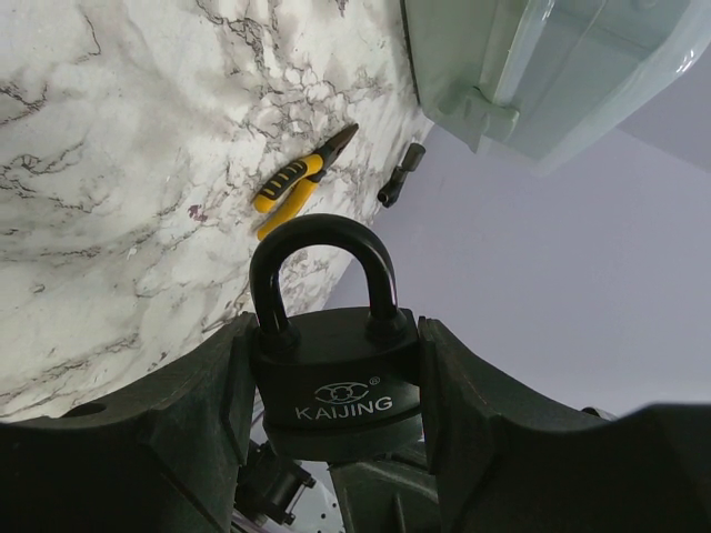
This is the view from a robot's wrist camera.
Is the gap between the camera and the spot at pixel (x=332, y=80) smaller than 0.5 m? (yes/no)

Yes.

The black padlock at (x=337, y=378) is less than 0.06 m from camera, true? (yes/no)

No.

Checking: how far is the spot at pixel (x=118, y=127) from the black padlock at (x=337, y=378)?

About 0.144 m.

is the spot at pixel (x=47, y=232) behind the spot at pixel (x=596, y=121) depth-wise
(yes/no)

No.

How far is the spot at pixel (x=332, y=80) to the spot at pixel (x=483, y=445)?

About 0.328 m.

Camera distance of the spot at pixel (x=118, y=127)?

About 0.182 m.

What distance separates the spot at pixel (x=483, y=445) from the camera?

About 0.069 m.

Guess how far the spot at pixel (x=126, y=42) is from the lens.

About 0.164 m.

